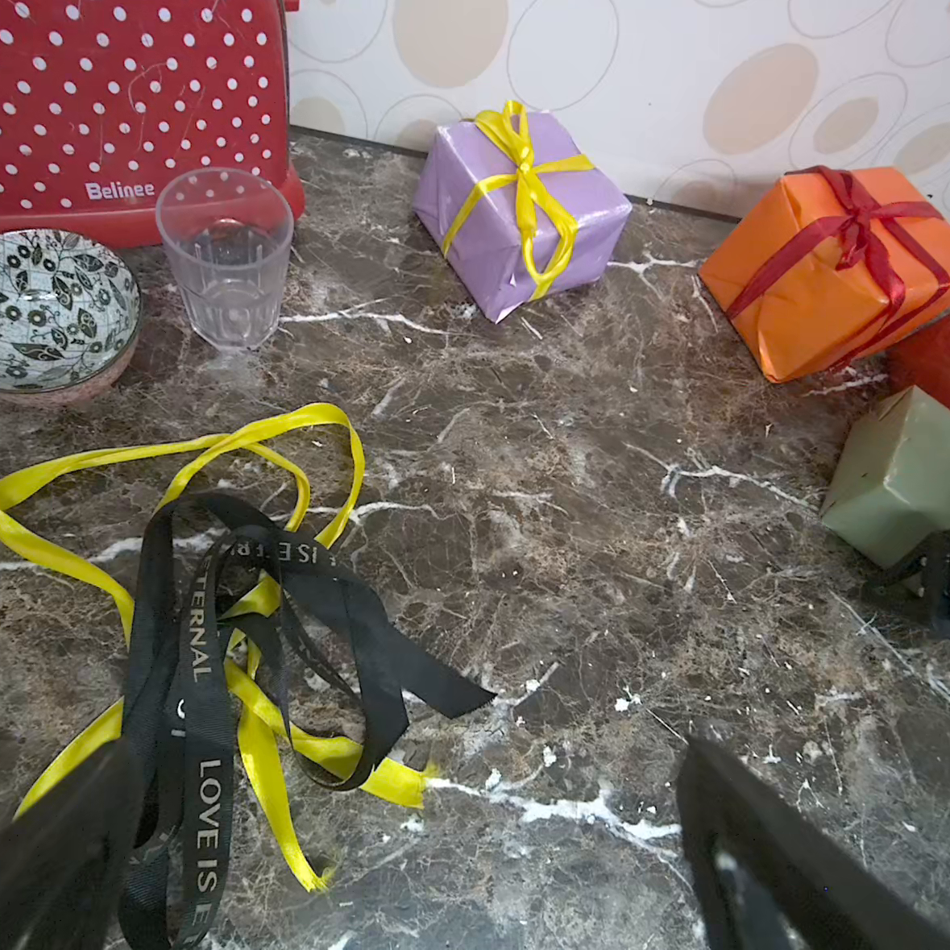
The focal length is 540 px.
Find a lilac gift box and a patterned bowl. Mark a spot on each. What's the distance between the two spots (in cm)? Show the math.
Lilac gift box: pixel (486, 259), depth ≈ 45.0 cm
Patterned bowl: pixel (34, 296), depth ≈ 36.7 cm
Gap in the image plane ≈ 32.3 cm
Depth gap = 45.0 - 36.7 = 8.3 cm
Straight-line distance = sqrt(gap in the image plane^2 + depth gap^2) = sqrt(32.3^2 + 8.3^2) = 33.3 cm
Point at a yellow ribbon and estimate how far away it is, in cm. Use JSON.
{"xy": [512, 138], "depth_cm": 44.9}
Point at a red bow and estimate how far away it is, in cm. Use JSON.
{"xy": [851, 230], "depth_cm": 45.4}
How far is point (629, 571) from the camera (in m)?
0.41
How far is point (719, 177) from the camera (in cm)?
63.4
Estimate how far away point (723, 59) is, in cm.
52.8
